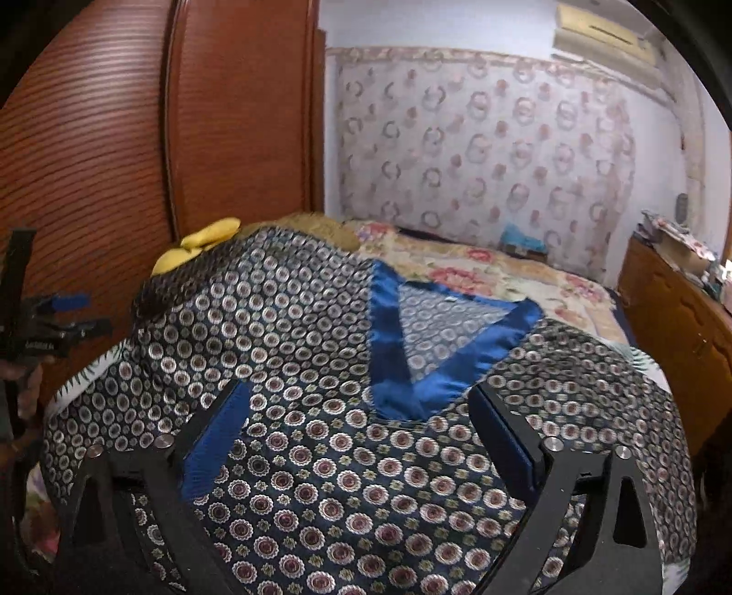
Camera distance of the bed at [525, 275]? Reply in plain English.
The estimated depth of the bed at [525, 275] from the camera is 111.1 centimetres.
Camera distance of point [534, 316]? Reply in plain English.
The estimated depth of point [534, 316] from the camera is 29.2 centimetres.
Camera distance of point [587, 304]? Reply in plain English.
The estimated depth of point [587, 304] from the camera is 91.3 centimetres.
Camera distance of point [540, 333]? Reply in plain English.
The estimated depth of point [540, 333] from the camera is 27.5 centimetres.
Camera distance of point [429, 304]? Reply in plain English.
The estimated depth of point [429, 304] from the camera is 34.8 centimetres.
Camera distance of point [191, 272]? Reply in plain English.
The estimated depth of point [191, 272] from the camera is 32.6 centimetres.
